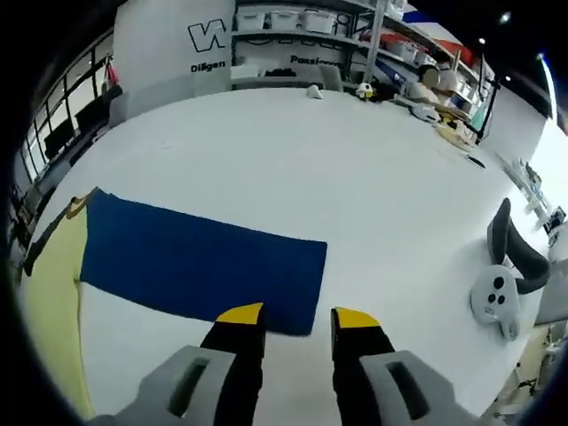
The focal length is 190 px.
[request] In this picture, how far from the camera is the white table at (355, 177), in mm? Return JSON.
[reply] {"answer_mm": 256}
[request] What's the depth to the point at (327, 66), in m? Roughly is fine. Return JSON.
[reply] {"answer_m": 1.10}
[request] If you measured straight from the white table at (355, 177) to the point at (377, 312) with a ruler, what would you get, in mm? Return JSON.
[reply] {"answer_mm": 187}
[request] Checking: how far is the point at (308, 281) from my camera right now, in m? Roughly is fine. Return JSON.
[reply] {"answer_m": 0.15}
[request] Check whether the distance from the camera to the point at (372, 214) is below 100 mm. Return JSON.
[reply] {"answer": false}
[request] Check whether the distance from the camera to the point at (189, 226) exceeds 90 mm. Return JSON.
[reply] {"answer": true}
